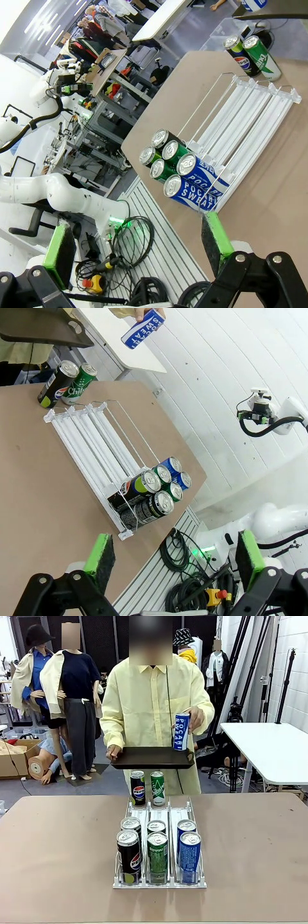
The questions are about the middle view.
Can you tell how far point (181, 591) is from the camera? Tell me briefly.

77.6cm, roughly.

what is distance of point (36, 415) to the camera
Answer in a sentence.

I'd say 53.8cm.

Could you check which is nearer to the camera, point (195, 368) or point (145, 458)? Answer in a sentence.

Point (145, 458) is nearer.

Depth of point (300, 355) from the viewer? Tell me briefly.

About 154.8cm from the camera.

